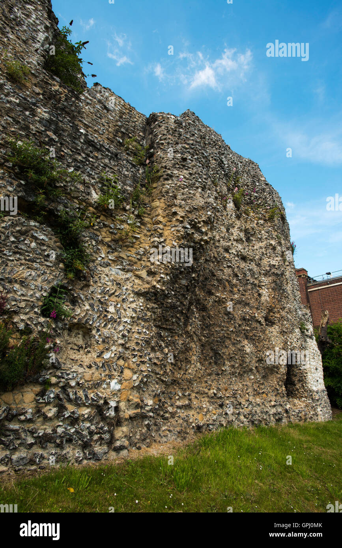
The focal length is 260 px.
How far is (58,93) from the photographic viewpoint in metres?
6.94

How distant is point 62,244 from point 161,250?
8.36 ft

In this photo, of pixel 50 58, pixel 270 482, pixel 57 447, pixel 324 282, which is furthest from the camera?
pixel 324 282

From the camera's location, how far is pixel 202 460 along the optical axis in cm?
538

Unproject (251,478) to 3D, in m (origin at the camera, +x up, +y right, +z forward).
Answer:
(-4.06, 1.60, 5.23)

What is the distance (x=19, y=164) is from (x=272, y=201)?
11586 millimetres

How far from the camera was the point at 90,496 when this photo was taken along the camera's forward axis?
360 centimetres

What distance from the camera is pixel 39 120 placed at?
610 cm

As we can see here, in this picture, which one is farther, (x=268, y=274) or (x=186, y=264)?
(x=268, y=274)

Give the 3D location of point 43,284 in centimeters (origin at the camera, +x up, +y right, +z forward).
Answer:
(-20, -243, 504)

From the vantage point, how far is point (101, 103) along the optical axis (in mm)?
8445

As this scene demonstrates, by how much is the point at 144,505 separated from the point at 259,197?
41.1 feet

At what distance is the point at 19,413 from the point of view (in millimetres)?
4102

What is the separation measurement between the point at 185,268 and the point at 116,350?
2.93 m

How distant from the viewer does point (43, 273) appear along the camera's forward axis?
16.9 ft

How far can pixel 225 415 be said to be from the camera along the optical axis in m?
7.69

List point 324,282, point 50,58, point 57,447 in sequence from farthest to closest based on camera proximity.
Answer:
point 324,282 > point 50,58 > point 57,447

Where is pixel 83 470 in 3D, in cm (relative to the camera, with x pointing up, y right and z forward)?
(-313, -139, 420)

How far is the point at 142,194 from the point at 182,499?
716 cm

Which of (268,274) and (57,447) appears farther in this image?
(268,274)

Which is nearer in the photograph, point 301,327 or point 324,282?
point 301,327

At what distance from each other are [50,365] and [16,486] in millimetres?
1673

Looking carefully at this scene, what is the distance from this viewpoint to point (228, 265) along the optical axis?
988 cm
